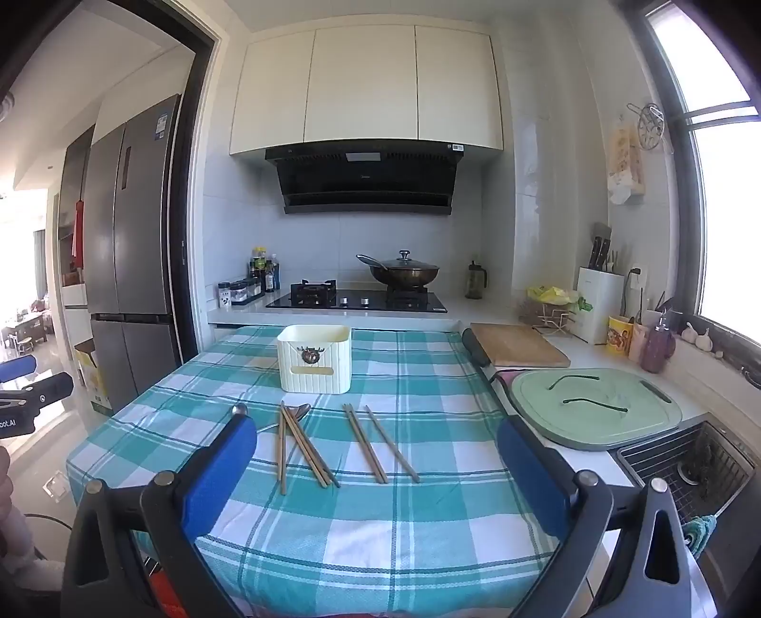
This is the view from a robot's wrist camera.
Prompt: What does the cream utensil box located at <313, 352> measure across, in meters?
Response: roughly 0.163 m

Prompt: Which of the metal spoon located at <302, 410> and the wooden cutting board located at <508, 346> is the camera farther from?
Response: the wooden cutting board

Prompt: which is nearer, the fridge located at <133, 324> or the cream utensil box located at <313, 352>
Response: the cream utensil box

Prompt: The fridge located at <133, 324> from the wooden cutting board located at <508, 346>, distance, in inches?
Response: roughly 63.9 in

